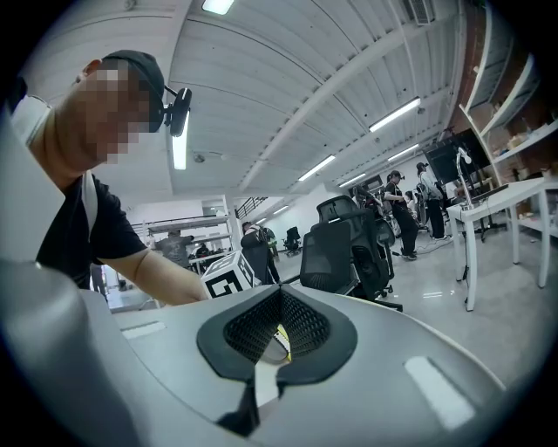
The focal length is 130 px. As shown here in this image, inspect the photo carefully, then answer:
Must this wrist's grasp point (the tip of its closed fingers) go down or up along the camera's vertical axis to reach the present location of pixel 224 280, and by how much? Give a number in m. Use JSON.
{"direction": "down", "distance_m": 0.033}

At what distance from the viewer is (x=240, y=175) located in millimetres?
3352

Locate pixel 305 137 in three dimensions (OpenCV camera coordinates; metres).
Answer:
(0.537, -1.824, 2.536)

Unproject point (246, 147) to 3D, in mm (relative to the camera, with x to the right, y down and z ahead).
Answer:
(-700, -1504, 2428)

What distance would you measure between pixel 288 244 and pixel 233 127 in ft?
13.29

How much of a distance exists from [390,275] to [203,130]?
9.874 ft

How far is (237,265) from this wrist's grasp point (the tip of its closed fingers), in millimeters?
98

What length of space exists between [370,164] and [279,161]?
3.50 metres

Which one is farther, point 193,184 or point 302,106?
point 193,184

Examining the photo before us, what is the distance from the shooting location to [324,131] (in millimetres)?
2429

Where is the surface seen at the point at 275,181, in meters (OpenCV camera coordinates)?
(-0.184, -1.330, 4.181)

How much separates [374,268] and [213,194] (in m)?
3.87

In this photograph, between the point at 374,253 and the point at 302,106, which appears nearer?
the point at 374,253

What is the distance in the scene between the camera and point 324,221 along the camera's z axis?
989 millimetres

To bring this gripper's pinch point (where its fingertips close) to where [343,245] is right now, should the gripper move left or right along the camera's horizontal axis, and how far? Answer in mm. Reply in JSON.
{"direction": "right", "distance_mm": 379}

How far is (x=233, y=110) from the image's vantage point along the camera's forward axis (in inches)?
59.96

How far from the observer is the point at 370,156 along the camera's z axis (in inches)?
150.88

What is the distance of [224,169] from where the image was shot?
9.519ft

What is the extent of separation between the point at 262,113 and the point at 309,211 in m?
3.53

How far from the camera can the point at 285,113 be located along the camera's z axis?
5.962 ft

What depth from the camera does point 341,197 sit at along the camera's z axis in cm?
89.5

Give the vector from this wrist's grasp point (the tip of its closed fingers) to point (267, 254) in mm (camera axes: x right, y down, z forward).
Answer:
(-126, 268, 1161)

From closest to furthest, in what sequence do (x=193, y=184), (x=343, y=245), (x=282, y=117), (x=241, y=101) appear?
1. (x=343, y=245)
2. (x=241, y=101)
3. (x=282, y=117)
4. (x=193, y=184)

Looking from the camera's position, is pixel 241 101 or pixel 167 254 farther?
pixel 167 254

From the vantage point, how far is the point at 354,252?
937mm

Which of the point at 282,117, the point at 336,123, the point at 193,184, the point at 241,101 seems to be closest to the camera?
the point at 241,101

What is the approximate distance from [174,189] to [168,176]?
2.901ft
